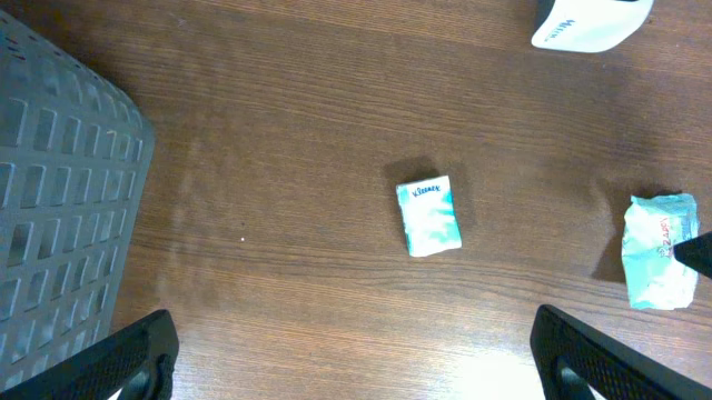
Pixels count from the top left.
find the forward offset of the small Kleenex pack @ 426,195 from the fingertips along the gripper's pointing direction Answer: 10.1in
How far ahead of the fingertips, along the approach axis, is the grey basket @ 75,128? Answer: 6.7in
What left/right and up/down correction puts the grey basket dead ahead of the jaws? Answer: left by 7.6in, up by 0.4in
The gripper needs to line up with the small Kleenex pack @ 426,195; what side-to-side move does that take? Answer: right by 2.7in
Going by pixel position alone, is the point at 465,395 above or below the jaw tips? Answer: below
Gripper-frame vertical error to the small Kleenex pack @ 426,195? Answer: down by 3.2in
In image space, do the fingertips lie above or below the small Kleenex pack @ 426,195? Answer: below
